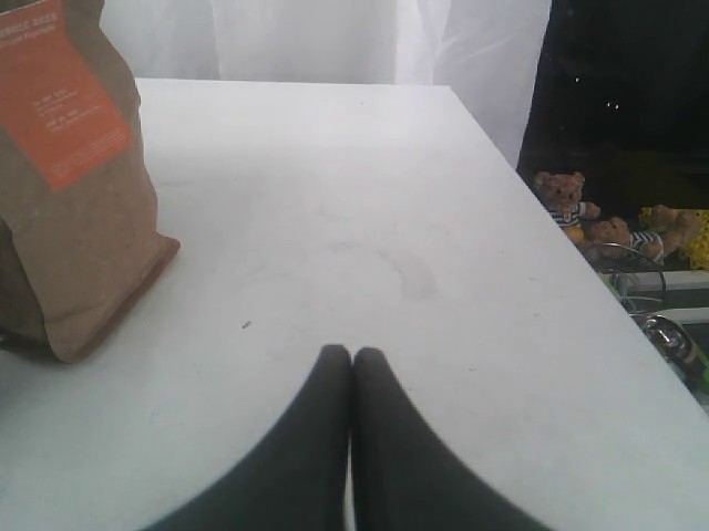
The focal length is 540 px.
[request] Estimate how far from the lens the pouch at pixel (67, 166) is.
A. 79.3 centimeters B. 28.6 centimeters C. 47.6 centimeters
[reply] B
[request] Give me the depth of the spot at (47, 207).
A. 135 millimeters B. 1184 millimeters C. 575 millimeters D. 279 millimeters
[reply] D
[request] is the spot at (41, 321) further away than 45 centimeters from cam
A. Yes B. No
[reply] B
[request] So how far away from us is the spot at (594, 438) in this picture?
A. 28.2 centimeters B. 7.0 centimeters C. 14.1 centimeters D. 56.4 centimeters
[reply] A
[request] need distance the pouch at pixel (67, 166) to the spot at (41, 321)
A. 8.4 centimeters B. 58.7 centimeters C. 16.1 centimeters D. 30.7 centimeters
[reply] A
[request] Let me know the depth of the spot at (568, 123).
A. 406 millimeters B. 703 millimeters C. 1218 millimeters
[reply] C
